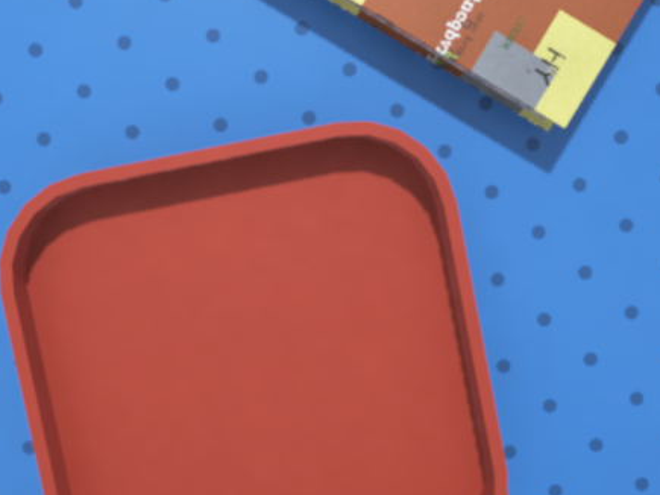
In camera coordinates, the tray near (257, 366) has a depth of 17 cm.
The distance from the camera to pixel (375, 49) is 17 cm.
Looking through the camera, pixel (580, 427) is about 18 cm away.
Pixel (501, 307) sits 17 cm from the camera.
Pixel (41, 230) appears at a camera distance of 16 cm.
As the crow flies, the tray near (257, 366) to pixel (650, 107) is 10 cm.
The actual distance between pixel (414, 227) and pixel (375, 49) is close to 4 cm.
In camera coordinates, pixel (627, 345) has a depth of 17 cm.
